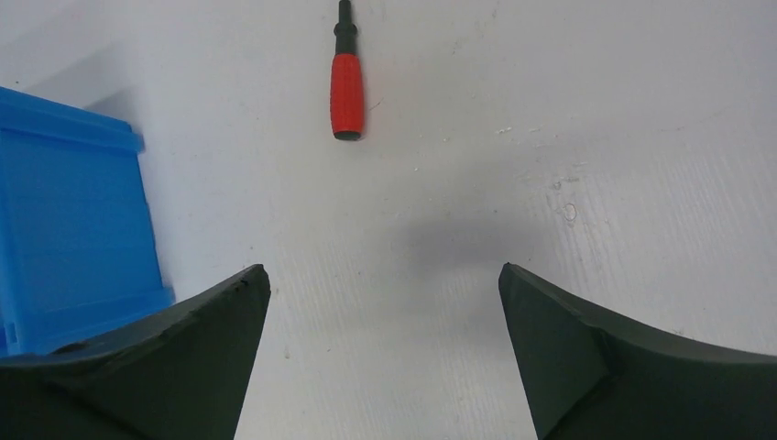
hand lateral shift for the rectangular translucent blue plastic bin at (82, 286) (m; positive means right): -0.208
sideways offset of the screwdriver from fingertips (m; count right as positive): -0.027
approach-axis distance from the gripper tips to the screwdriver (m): 0.156
